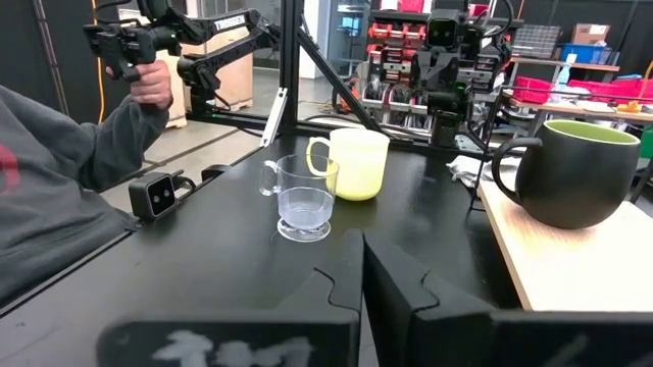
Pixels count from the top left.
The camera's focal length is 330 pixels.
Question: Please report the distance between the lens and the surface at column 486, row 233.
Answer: 42.9 cm

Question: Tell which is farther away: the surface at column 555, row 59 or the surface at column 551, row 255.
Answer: the surface at column 555, row 59

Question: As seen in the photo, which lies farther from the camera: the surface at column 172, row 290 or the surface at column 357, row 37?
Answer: the surface at column 357, row 37

